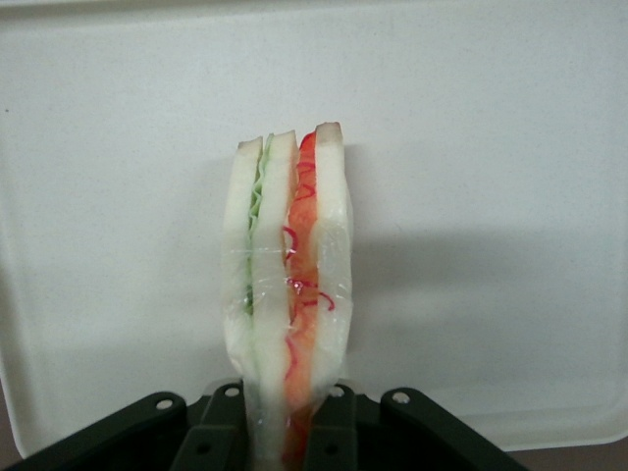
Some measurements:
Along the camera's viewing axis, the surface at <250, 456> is 11.3 cm out.
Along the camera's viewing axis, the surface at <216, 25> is 19.8 cm out.
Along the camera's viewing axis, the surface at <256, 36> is 19.9 cm out.
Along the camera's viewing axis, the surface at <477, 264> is 21.9 cm out.
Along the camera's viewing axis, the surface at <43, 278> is 21.7 cm out.
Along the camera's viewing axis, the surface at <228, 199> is 15.1 cm out.
